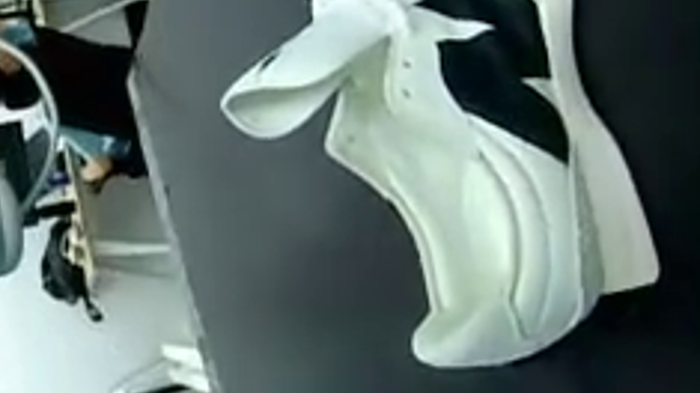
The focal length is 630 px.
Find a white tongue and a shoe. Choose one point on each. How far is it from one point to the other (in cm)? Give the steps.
White tongue: at (290, 84), depth ≈ 25.2 cm
Shoe: at (436, 46), depth ≈ 26.3 cm
Offset across the image ≈ 6.9 cm
Depth offset = 26.3 − 25.2 = 1.1 cm
Total distance = √(offset across the image² + depth offset²) = √(6.9² + 1.1²) = 7.0 cm
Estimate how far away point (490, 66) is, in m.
0.257
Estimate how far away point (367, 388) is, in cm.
55.9
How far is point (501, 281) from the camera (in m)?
0.246
